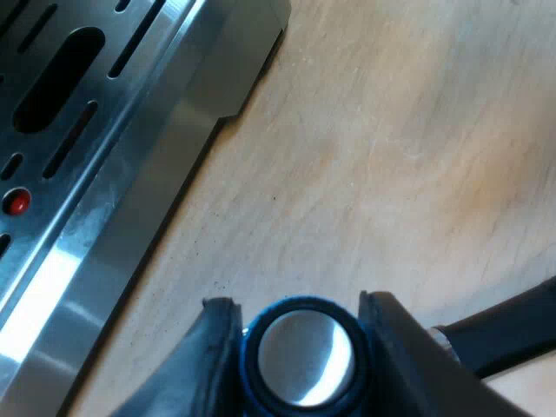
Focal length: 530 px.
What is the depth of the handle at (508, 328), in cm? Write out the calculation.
Actual size: about 2.3 cm
Edges: (497, 304), (523, 361)
Apparent size = sqrt((523 - 497)^2 + (361 - 304)^2) = 63 px
Depth = focal length * actual size / apparent size = 530 * 2.3 / 63 = 19.3 cm
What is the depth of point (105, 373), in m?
0.220
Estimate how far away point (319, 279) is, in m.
0.228
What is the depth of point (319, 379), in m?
0.097
